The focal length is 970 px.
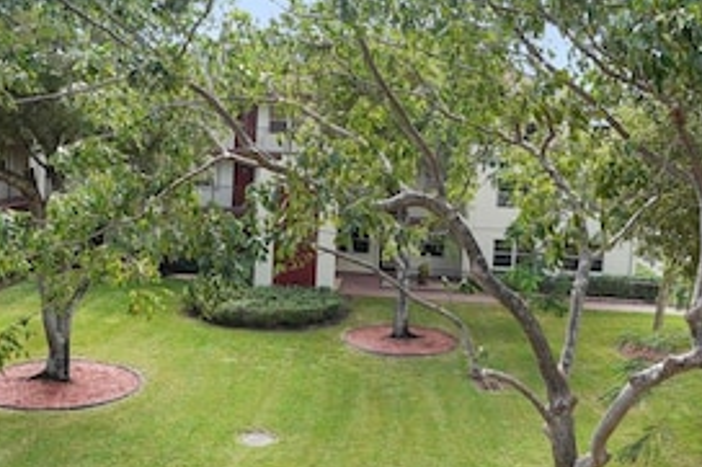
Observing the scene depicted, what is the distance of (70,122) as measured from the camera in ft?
61.9

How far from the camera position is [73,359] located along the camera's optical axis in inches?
843

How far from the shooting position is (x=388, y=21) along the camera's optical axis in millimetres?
8816

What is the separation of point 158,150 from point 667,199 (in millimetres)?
5016

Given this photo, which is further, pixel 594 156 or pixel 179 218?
pixel 594 156

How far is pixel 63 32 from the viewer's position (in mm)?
8406

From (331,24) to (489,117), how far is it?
1.73 m

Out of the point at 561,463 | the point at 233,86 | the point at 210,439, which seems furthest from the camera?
the point at 210,439

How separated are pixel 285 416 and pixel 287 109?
9.46 metres

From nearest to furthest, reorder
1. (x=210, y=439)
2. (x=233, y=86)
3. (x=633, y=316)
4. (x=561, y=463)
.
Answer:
(x=561, y=463) → (x=233, y=86) → (x=210, y=439) → (x=633, y=316)

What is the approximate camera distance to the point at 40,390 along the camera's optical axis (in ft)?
61.9

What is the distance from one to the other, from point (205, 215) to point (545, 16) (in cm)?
322

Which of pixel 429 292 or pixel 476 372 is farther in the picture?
pixel 429 292

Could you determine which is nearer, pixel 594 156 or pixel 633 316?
pixel 594 156

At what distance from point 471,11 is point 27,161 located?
1476cm

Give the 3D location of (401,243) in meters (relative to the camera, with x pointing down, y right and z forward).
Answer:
(0.10, 0.49, 9.19)

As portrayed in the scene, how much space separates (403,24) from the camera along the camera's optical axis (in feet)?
28.4

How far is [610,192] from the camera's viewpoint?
9.32 m

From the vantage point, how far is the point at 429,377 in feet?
69.2

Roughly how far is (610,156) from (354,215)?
308cm

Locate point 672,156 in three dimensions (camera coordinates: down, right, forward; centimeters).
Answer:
(-76, 314, 918)

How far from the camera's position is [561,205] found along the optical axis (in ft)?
30.8

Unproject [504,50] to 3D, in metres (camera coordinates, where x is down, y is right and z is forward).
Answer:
(-1.62, 1.37, 8.57)
